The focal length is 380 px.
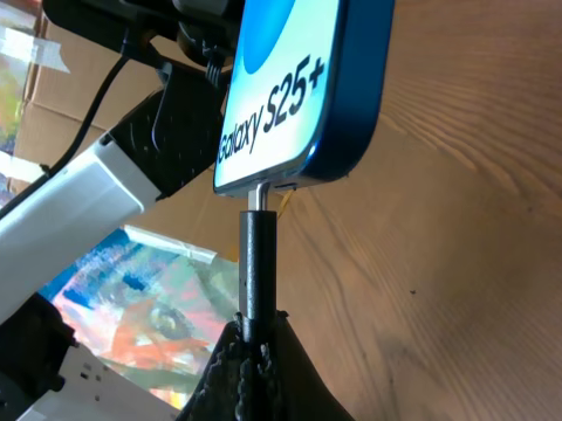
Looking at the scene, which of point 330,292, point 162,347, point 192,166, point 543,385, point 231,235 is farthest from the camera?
point 162,347

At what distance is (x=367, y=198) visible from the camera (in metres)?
0.595

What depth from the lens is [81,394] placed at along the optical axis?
1.040 feet

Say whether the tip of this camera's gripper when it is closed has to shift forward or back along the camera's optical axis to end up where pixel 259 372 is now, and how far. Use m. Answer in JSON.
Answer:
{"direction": "back", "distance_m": 0.023}

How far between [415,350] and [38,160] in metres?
0.807

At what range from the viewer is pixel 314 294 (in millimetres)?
642

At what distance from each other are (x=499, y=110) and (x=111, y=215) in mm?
401

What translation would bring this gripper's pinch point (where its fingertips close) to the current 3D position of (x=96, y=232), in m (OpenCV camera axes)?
(-0.118, -0.019, 0.156)

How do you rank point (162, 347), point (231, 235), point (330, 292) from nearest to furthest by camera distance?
point (330, 292)
point (231, 235)
point (162, 347)

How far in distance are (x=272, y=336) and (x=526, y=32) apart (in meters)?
0.484

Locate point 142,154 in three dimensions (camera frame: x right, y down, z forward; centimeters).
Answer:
(-8.7, -3.5, 23.1)

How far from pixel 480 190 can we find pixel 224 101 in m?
0.301

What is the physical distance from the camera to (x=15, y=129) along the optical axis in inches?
29.57

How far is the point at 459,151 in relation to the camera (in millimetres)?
454

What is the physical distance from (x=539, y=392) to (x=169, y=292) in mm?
831

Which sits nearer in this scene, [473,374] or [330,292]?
[473,374]

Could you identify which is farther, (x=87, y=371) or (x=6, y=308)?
(x=87, y=371)

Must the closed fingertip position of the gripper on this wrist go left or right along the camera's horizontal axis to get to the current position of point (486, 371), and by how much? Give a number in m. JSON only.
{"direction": "right", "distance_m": 0.183}

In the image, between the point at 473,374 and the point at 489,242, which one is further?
the point at 489,242

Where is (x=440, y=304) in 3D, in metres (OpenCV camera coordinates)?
(0.162, 0.096, 0.404)

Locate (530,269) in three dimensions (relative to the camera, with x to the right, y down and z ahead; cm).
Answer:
(20.7, 4.9, 33.5)

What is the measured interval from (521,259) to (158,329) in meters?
0.901

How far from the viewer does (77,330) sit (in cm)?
96.8

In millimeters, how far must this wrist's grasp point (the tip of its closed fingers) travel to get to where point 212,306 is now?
960

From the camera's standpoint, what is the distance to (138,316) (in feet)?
3.223

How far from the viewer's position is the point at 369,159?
24.84 inches

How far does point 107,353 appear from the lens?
1.014 metres
